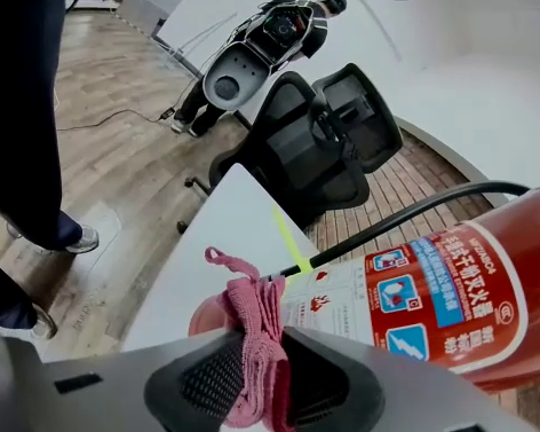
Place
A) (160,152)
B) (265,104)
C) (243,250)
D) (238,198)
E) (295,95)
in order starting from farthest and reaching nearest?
(160,152), (265,104), (295,95), (238,198), (243,250)

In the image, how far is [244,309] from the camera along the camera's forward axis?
0.093 meters

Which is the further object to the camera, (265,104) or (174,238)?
(174,238)

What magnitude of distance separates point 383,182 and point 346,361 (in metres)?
1.093

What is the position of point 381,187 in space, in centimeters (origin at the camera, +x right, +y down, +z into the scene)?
(63.2, -17.9, 89.8)

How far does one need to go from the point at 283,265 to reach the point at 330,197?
1.145 ft

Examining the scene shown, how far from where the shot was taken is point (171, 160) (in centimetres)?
116.5

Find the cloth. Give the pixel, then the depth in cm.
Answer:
(255,330), 8.9 cm

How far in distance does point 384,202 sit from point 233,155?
31.04 inches

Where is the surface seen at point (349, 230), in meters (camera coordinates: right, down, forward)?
(0.408, 0.069, 0.841)

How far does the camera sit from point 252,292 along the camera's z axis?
0.099 metres

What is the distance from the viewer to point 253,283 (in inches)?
4.07

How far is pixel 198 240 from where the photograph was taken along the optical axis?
10.57 inches

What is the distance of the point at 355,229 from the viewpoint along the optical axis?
2.690 feet

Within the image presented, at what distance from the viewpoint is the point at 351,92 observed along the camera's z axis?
0.416 meters

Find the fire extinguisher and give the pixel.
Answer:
[465,296]

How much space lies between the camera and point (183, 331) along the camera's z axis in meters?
0.184

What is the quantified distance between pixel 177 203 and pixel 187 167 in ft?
1.125

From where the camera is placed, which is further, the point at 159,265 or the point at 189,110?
the point at 189,110
